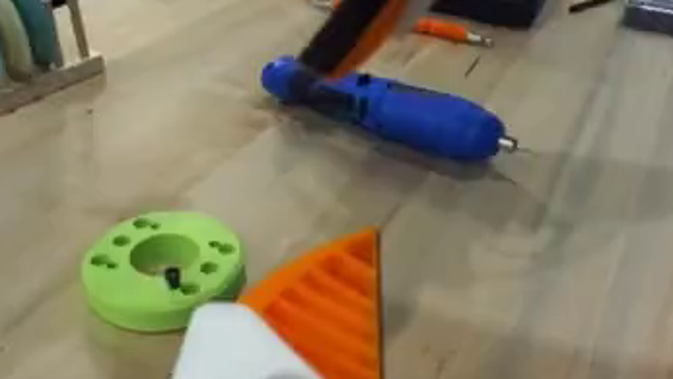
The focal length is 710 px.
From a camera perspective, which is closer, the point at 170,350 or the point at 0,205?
the point at 170,350

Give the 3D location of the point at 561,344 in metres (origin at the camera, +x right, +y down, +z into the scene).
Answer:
(0.126, 0.087, 0.386)

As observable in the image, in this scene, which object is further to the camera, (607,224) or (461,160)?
(461,160)

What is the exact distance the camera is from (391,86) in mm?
551

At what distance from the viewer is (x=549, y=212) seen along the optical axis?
49.0 centimetres

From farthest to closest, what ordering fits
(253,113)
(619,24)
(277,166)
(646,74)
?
(619,24), (646,74), (253,113), (277,166)

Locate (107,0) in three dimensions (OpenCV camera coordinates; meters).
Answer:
(-0.245, -0.203, 0.791)

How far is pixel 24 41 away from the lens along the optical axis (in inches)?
22.11

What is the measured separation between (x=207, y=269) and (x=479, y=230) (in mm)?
183

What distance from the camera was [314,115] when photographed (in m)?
0.595

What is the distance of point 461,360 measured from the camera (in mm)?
374

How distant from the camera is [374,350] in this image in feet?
0.488

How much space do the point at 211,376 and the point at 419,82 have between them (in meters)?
0.549

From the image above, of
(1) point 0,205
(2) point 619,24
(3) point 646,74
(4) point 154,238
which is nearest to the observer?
(4) point 154,238

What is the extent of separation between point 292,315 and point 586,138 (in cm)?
48.2

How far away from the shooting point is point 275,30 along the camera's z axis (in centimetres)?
74.3

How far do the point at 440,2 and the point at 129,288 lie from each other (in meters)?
0.535

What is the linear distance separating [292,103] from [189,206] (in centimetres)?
16.3

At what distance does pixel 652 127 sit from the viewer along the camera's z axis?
60.4 centimetres

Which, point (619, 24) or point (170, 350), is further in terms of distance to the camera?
point (619, 24)

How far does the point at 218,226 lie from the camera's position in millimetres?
431

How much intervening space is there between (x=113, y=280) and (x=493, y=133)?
0.281 metres

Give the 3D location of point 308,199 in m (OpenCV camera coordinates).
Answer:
(-0.019, 0.007, 0.495)
